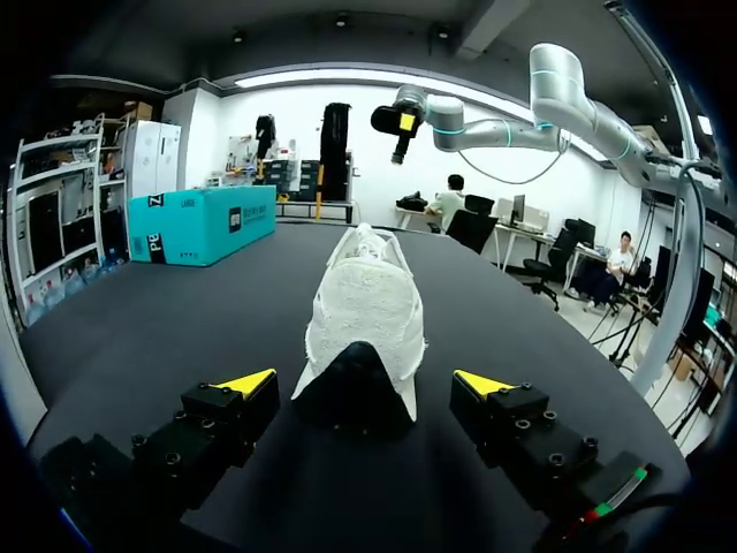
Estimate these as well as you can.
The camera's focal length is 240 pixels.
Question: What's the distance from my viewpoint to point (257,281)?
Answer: 14.8 inches

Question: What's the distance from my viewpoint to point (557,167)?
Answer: 107.0 inches

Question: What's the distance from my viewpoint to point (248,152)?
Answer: 112.1 inches

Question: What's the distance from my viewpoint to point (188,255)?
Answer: 15.7 inches

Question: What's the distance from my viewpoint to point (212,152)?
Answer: 110.0 inches

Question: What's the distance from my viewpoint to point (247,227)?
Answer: 22.2 inches

